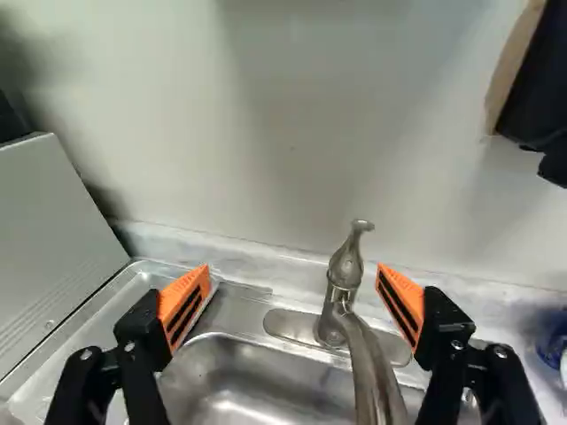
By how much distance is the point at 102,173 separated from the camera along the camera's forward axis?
1.436 ft

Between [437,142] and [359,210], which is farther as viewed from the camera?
[359,210]

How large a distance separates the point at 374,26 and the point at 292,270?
37.9cm

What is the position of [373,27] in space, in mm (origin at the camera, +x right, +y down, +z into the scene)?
(85, -204, 217)

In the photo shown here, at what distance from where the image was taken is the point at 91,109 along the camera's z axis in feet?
1.163

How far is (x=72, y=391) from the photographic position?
3.20 inches

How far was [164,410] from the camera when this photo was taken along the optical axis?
7.9cm

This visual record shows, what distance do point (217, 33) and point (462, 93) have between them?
29.4cm

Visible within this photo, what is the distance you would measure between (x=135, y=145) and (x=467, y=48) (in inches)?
19.44

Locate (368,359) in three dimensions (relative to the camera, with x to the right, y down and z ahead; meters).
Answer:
(0.064, 0.116, 0.174)

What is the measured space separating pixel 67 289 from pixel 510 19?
719 millimetres

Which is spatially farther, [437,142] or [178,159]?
[178,159]

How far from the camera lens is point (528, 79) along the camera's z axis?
194 millimetres

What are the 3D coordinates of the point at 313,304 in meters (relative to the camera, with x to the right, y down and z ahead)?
(0.041, 0.169, 0.426)

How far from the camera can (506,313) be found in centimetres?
35.2

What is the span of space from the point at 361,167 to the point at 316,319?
0.282 m

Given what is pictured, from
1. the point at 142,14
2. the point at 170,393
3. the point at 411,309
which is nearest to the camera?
the point at 411,309

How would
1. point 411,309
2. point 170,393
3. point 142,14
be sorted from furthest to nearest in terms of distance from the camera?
point 170,393 > point 142,14 > point 411,309

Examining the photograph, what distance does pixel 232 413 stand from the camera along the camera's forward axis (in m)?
0.428

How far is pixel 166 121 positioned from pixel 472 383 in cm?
44.8

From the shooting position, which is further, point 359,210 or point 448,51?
point 359,210

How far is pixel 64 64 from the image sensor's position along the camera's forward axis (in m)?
0.318

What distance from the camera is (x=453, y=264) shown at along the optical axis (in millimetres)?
356
